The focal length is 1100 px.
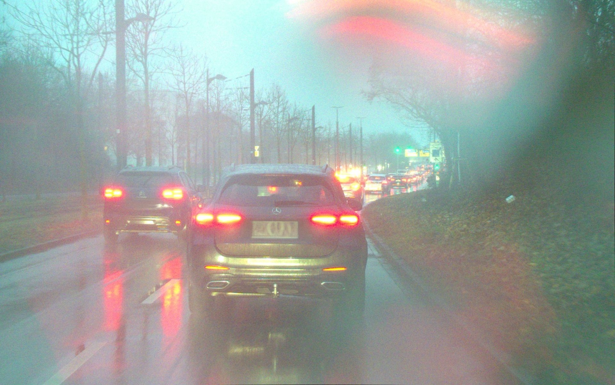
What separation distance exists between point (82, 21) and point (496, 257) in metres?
18.1

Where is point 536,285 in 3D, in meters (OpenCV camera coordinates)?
(2.49, 1.03, 11.81)

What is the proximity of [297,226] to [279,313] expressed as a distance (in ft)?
2.76

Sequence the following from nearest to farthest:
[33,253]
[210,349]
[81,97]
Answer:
[210,349] < [33,253] < [81,97]

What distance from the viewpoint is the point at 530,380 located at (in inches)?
303

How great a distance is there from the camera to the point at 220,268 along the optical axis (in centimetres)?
1048

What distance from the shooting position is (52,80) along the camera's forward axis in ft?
200

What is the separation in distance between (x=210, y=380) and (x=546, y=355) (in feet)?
11.5

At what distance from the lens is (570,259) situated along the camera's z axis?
1319cm

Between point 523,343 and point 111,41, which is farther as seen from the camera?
point 111,41

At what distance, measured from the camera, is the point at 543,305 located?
34.8 feet

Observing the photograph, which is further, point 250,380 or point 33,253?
point 33,253

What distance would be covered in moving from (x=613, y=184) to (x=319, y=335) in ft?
26.1

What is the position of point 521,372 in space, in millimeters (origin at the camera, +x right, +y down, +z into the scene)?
(1546, 1304, 7838)

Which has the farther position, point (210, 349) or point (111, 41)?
point (111, 41)

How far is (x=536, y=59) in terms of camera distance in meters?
35.0

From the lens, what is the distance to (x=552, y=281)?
12.1m

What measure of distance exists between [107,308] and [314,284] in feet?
6.42

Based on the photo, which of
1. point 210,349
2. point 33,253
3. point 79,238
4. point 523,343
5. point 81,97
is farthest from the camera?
point 81,97

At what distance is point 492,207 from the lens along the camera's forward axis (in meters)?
21.7

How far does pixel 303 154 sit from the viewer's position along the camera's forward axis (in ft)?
34.5

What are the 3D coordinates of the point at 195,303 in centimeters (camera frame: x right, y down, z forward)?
(-105, 108, 1047)

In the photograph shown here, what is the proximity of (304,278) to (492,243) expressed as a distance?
8476 mm
